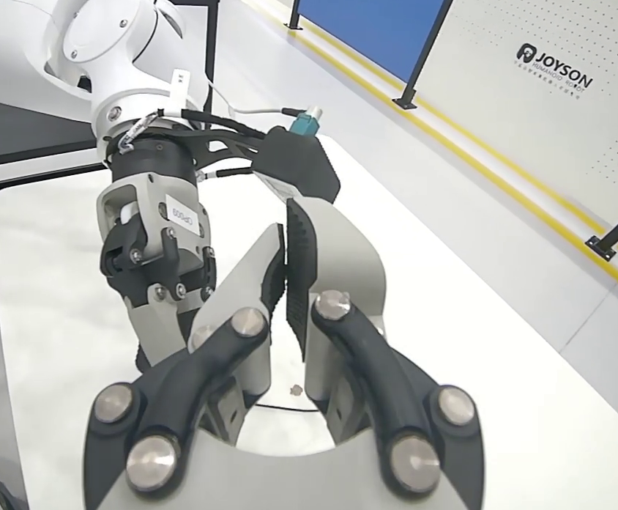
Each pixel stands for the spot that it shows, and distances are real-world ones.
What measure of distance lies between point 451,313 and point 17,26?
0.542m

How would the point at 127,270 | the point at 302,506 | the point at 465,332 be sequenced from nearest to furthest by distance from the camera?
1. the point at 302,506
2. the point at 127,270
3. the point at 465,332

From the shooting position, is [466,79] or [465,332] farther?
[466,79]

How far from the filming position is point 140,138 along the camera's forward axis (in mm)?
225

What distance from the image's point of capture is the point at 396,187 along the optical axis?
1571 mm

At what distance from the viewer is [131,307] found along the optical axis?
0.200m

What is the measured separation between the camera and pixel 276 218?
523 millimetres

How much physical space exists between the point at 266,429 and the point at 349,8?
2.255m

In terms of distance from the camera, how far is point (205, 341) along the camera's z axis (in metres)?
0.081

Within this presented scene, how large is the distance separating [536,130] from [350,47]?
1163 millimetres

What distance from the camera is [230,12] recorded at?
7.492 ft

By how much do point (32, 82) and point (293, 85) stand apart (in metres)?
1.848

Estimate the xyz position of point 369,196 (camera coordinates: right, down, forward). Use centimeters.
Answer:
(10.4, -9.9, 61.4)

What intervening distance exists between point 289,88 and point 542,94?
1228 millimetres

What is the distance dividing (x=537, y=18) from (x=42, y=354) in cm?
188.7

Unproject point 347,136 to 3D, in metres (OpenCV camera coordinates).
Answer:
(0.188, -0.578, 1.710)

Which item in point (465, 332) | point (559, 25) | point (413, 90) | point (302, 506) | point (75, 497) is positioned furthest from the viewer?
point (413, 90)

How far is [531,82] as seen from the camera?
1.452m

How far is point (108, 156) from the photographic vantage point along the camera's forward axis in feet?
0.780

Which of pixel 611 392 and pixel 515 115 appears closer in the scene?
pixel 611 392

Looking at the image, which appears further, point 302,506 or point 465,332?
point 465,332

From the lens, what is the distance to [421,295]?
0.507 metres

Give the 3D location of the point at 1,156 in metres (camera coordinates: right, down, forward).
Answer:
(-0.625, -0.192, 0.662)
